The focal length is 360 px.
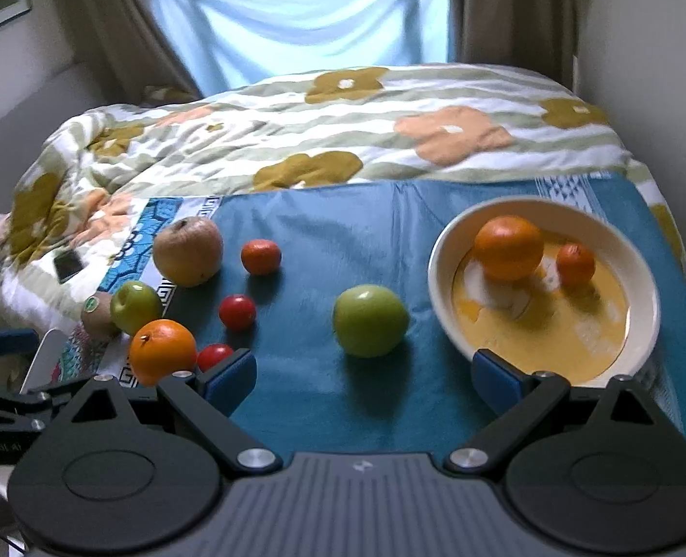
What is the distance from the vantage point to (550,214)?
30.1 cm

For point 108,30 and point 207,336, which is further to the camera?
point 108,30

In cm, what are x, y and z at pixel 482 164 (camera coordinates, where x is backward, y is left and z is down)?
(-72.0, -30.2, -24.8)

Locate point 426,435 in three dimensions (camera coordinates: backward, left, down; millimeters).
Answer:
(-221, -54, 106)

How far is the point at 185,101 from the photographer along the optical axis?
56.78 inches

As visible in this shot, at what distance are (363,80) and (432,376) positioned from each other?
108.5 cm

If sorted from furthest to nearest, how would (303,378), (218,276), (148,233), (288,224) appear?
(148,233) → (288,224) → (218,276) → (303,378)

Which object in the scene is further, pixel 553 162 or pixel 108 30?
pixel 108 30

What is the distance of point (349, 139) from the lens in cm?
83.4

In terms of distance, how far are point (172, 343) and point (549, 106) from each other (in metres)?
1.08

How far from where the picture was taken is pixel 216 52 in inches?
53.76

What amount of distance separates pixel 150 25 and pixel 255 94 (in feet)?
2.40

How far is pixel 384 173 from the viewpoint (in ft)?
2.42

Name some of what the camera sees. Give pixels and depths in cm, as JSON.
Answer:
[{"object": "small tangerine", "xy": [575, 263], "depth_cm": 25.3}, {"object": "cream bowl", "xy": [643, 280], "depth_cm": 22.8}]

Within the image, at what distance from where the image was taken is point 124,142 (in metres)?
1.03

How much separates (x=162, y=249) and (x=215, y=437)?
0.29m

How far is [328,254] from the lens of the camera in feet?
1.14

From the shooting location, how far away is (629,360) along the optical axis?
195 millimetres
